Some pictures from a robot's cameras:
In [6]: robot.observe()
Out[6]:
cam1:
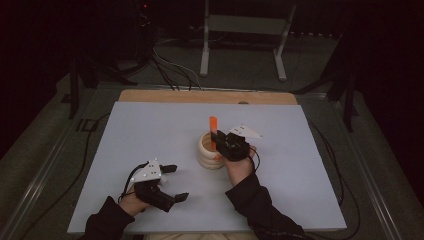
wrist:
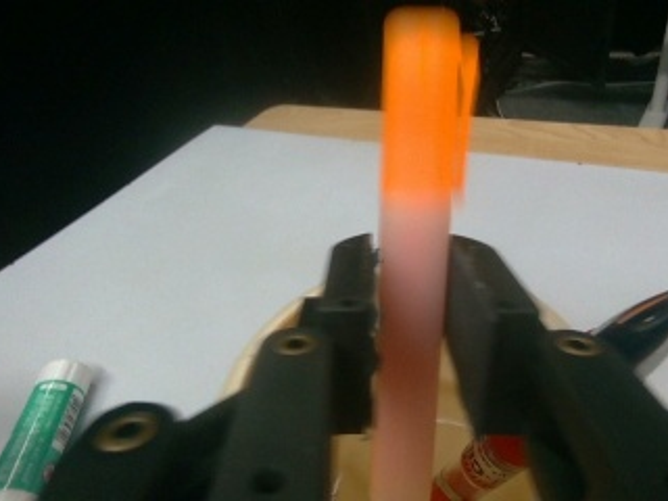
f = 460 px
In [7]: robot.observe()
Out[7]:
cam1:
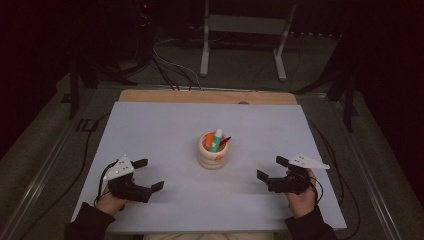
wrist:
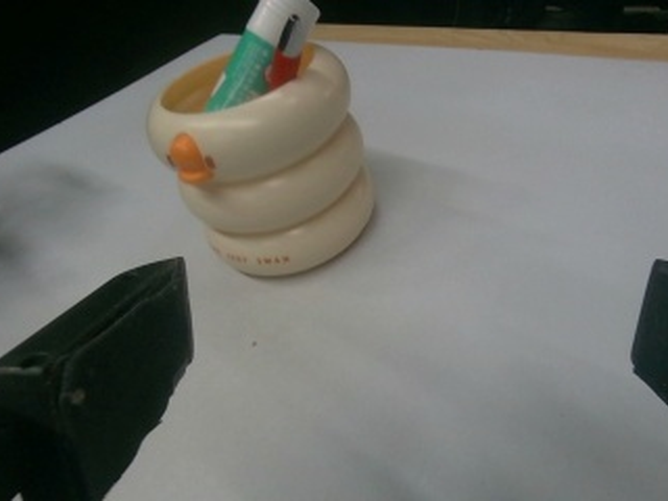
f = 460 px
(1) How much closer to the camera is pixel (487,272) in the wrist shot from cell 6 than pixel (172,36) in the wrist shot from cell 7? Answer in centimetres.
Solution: 83 cm
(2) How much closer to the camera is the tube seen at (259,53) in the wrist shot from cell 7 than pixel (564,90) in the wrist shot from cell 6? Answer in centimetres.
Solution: 149 cm
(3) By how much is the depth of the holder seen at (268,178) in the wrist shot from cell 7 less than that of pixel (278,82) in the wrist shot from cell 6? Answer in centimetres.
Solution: 115 cm
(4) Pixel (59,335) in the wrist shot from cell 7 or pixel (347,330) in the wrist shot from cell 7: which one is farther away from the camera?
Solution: pixel (347,330) in the wrist shot from cell 7
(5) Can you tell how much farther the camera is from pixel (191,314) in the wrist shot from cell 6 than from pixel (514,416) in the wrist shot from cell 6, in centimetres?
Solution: 23 cm
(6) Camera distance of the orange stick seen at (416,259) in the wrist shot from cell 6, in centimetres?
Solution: 9 cm
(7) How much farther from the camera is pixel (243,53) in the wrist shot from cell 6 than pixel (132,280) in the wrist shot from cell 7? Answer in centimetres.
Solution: 116 cm
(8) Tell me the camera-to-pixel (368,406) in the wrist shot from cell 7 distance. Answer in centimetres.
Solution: 19 cm
